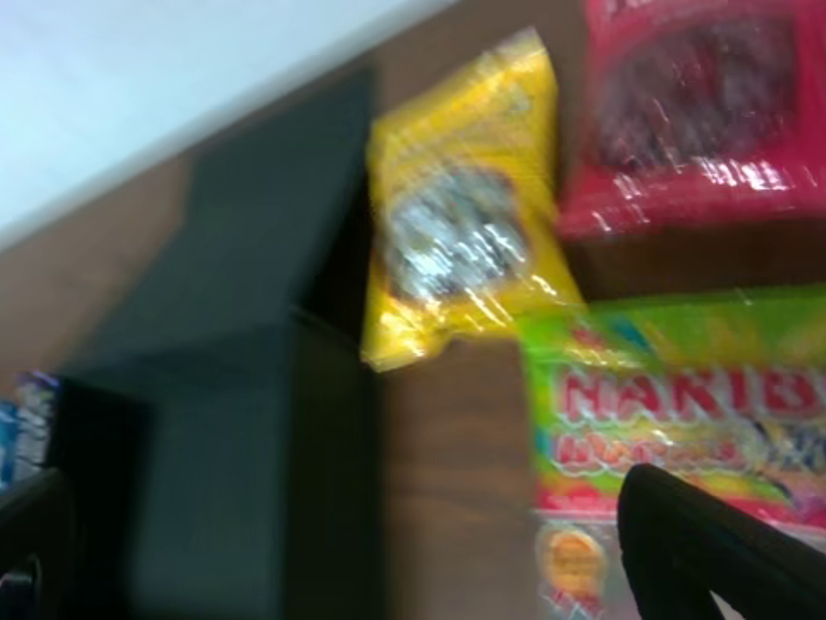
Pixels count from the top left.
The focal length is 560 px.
The left/right gap between the gripper fingers and the red Haribo bag @ column 718, row 143 measures 15.0 cm to the right.
For the fingers to line up with the yellow bag @ column 470, row 267, the hand should shift 6.2 cm to the right.
Projected onto the approach axis, the distance from the fingertips to the yellow bag @ column 470, row 267 comes to 17.9 cm.
The range from the camera to the red Haribo bag @ column 718, row 143 is 21.9 cm.
Aligning the fingers with the red Haribo bag @ column 718, row 143, as seen in the wrist camera, takes a vertical move of 3.9 cm up.
